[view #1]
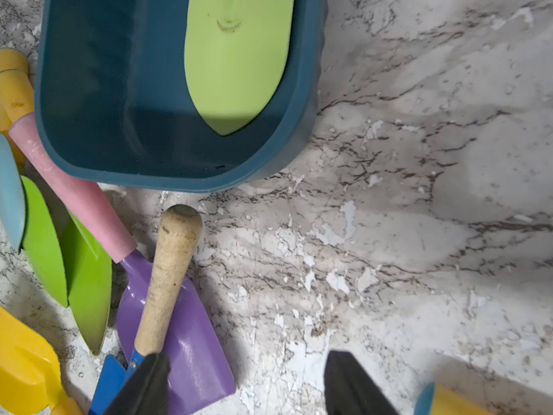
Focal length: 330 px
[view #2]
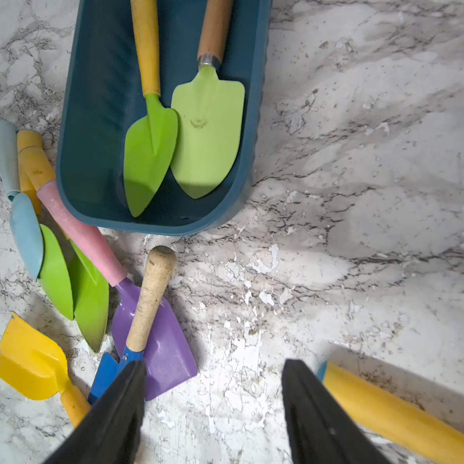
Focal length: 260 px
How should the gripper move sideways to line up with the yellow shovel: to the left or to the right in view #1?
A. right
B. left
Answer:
B
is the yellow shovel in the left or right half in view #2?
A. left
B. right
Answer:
A
